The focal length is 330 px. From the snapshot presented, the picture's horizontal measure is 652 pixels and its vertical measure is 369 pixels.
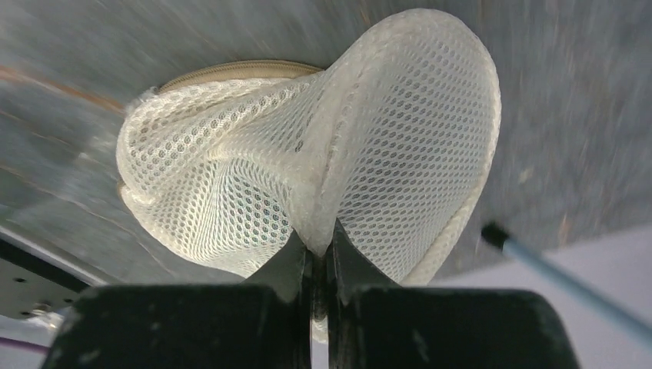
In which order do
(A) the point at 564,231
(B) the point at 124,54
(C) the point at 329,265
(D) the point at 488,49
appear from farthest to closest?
(A) the point at 564,231
(D) the point at 488,49
(B) the point at 124,54
(C) the point at 329,265

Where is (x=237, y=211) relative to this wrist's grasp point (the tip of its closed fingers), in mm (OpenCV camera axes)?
(-38, -5, 1)

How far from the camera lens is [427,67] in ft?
0.432

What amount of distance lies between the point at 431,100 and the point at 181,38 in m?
0.109

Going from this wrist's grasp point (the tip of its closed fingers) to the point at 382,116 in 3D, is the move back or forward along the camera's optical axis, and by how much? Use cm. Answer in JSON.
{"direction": "back", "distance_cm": 2.4}

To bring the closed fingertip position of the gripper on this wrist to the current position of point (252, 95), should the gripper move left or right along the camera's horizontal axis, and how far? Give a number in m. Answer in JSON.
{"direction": "left", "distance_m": 0.031}

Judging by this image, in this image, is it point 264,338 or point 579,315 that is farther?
point 579,315

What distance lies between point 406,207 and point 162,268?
208mm

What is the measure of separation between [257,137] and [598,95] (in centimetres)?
20.4

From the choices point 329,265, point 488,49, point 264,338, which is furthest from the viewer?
point 488,49

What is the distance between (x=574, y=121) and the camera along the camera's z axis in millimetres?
210

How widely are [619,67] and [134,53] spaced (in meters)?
0.249

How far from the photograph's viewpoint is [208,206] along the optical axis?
0.168 meters

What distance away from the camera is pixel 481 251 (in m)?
0.324

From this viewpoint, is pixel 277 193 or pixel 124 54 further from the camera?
pixel 124 54

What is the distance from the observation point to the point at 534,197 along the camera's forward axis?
0.268 metres

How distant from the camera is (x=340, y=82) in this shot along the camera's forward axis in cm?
10.9

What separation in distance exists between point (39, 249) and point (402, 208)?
24.4cm

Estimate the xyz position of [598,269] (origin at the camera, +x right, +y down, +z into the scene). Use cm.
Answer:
(29.7, 9.1, 35.7)

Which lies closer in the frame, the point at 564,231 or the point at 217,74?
the point at 217,74

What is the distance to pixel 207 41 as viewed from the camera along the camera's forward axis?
0.142 metres

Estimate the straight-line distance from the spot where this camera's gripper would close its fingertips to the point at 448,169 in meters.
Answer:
0.067

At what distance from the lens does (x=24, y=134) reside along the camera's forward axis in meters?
0.161

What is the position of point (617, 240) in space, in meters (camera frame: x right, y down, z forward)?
(0.313, 0.058, 0.351)

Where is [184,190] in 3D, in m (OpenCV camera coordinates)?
(-0.072, 0.002, 0.170)

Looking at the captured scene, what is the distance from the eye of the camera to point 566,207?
0.287 meters
